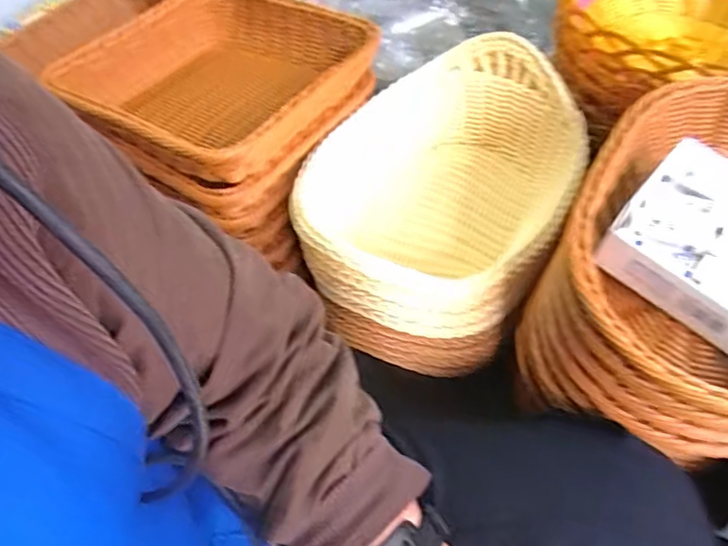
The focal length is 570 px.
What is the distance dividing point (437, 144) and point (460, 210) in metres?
0.109

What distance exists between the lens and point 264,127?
0.475m

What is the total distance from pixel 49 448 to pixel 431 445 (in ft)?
0.822

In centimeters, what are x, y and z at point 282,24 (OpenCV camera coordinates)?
(-8.4, -27.1, 62.5)

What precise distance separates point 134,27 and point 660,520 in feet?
2.054

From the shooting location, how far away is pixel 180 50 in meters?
0.647

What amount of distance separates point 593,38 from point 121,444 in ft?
1.616

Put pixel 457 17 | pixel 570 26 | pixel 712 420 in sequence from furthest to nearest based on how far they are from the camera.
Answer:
pixel 457 17 → pixel 570 26 → pixel 712 420

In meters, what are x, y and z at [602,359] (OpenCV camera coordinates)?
(0.154, 0.055, 0.354)

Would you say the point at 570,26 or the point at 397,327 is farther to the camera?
the point at 570,26

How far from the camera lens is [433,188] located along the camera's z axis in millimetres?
588

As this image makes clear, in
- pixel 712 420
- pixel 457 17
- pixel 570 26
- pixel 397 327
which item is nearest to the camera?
pixel 712 420

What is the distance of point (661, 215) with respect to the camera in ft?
1.243

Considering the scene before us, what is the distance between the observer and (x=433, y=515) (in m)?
0.347

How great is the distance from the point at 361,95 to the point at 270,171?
5.46 inches

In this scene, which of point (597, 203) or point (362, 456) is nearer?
point (362, 456)

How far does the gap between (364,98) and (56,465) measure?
18.69 inches

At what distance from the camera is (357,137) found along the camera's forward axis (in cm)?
58.1

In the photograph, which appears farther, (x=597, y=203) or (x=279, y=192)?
(x=279, y=192)

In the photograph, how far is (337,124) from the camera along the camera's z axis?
56.7 centimetres

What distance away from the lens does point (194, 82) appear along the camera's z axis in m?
0.659

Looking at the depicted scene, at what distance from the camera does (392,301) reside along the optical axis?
43.5 cm

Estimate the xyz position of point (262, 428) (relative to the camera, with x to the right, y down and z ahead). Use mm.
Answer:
(-53, 85, 330)
